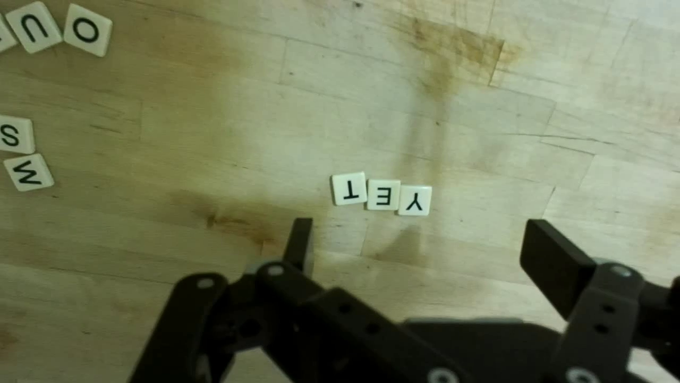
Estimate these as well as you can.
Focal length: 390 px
distant one of the point at (147, 281), the point at (265, 33): The point at (147, 281).
the point at (208, 16) observed depth: 0.192 m.
the point at (656, 254) distance from viewpoint: 0.256 m.
the point at (601, 234) distance from viewpoint: 0.248 m.
depth of the point at (503, 195): 0.235 m.
